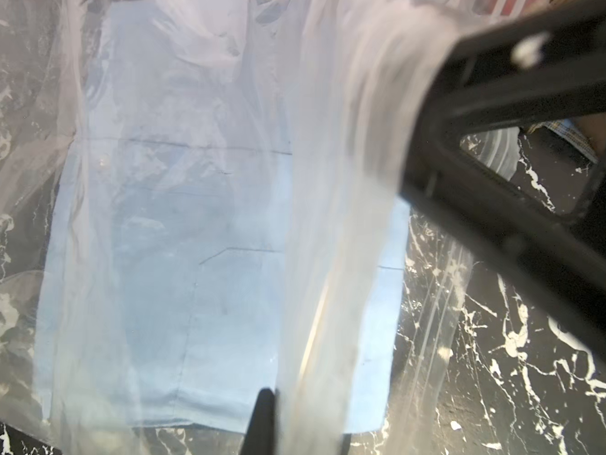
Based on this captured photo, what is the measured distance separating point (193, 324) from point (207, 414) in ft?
0.218

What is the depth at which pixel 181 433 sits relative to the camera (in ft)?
0.757

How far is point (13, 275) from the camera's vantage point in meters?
0.244

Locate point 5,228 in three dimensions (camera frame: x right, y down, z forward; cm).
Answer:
(-26.6, 0.0, 24.9)

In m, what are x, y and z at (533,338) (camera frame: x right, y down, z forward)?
(0.188, 0.086, 0.266)

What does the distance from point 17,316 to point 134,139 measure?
180 mm

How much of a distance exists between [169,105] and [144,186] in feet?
0.200

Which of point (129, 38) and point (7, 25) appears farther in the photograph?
point (7, 25)

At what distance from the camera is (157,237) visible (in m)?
0.211

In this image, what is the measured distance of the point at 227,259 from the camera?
0.212m

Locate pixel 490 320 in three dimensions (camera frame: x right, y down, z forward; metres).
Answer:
(0.155, 0.073, 0.266)

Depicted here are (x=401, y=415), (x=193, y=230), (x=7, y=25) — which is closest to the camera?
(x=193, y=230)

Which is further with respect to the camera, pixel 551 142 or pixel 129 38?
pixel 551 142

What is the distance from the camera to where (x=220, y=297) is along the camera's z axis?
0.695 ft

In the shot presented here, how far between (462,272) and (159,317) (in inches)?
9.74

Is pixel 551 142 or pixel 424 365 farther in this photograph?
pixel 551 142

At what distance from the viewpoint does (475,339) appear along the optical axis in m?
0.264

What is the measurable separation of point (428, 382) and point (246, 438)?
22.9 centimetres

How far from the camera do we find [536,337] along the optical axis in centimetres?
26.6

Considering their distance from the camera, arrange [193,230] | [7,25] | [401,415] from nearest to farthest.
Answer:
[193,230] < [401,415] < [7,25]

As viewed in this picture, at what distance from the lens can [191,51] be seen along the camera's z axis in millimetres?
229

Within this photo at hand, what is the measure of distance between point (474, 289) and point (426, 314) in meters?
0.046

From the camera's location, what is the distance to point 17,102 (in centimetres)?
27.0
